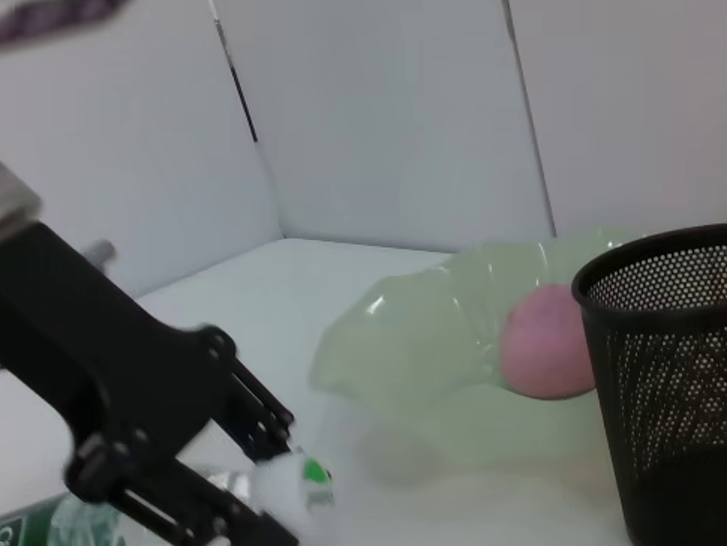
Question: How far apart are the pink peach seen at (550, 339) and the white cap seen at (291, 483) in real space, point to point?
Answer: About 176 millimetres

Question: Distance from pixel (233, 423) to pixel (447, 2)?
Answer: About 413 millimetres

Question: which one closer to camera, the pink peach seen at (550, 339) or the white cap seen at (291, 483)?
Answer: The white cap

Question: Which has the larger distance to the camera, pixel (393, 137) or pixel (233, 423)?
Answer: Pixel (393, 137)

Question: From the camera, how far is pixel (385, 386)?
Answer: About 485 millimetres

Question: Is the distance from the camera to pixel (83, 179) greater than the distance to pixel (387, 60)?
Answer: Yep

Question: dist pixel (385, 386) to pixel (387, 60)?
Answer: About 342 millimetres

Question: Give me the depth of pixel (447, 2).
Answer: About 657 millimetres

